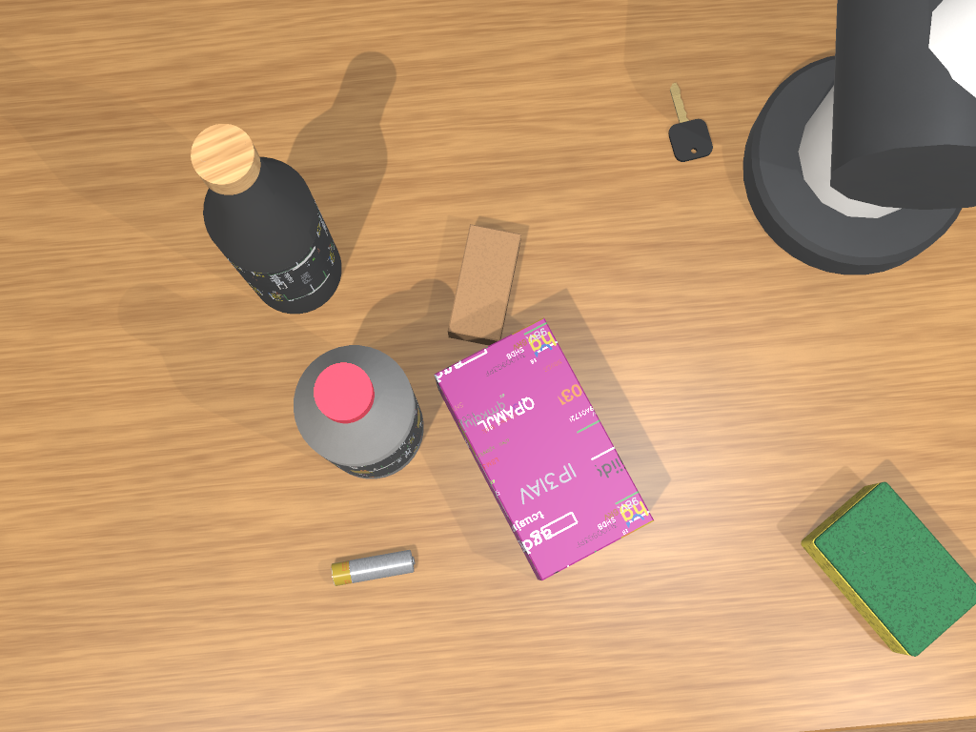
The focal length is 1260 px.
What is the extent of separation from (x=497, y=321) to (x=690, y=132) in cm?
18.5

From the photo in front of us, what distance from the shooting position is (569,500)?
2.401ft

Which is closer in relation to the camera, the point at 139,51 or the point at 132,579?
the point at 132,579

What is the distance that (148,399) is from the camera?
0.81 m

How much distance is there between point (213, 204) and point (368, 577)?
0.26 m

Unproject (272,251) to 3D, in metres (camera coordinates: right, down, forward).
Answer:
(-0.116, -0.062, 0.674)

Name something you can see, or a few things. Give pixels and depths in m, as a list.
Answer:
- sponge [891,569]: 0.752 m

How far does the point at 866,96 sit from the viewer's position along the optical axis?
636mm

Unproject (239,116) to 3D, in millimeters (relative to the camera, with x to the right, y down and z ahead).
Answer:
(-166, -166, 839)

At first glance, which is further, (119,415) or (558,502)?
(119,415)

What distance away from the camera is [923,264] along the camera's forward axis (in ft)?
2.70

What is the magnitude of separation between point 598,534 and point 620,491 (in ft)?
0.09

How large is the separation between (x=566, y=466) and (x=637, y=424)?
0.293 feet

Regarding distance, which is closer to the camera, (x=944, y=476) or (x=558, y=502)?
(x=558, y=502)

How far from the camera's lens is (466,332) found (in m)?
0.79

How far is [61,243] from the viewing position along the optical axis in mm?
825

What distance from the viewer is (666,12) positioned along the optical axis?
2.791 feet

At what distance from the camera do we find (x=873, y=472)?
801 millimetres
